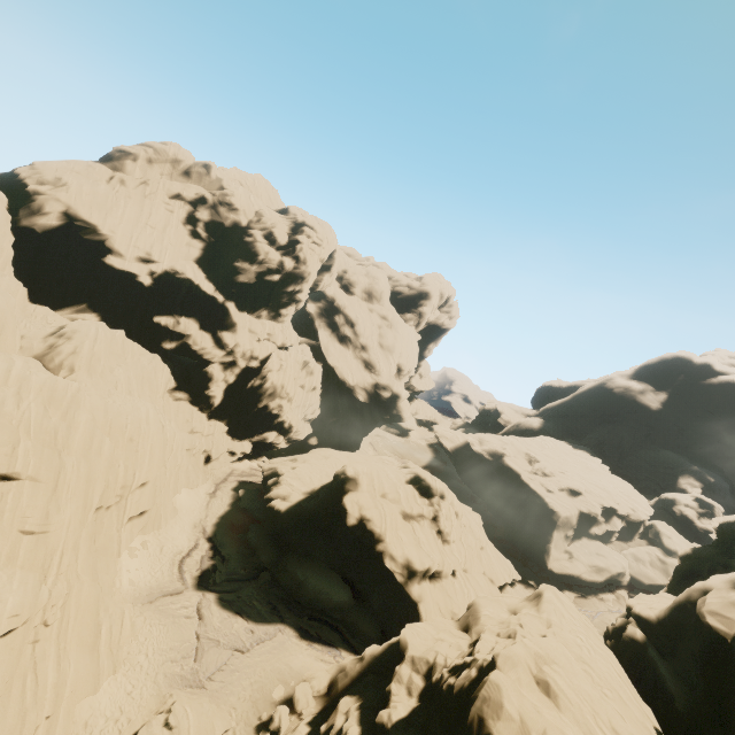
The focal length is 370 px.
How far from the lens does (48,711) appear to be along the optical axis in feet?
54.4

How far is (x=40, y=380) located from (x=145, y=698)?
20.1m

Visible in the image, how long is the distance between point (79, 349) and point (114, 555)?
59.4ft

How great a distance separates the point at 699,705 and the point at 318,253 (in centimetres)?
5783

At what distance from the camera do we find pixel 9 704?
15.5 meters

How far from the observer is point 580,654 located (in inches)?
729

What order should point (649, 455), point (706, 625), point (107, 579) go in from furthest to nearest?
point (649, 455), point (107, 579), point (706, 625)

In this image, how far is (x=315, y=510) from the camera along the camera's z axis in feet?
112

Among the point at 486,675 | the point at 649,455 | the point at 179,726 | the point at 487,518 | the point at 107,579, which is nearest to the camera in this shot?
the point at 486,675

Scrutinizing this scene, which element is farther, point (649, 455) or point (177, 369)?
point (649, 455)

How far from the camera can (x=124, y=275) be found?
45.4 m

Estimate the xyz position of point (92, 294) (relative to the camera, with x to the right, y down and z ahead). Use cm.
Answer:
(-3354, -889, 4481)

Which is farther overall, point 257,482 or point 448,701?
point 257,482

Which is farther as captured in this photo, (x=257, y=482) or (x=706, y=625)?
(x=257, y=482)

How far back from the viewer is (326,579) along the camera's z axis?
31484 mm

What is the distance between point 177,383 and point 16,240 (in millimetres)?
22423

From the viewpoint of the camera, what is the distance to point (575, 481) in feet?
196

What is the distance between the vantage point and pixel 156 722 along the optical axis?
18000 mm

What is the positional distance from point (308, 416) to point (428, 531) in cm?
3474

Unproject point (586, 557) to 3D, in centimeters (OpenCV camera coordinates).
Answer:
(3023, 2626, 5078)

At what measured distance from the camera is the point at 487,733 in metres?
14.0

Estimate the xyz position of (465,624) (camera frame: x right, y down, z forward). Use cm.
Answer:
(612, 1601, 2292)

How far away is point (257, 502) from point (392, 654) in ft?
77.5
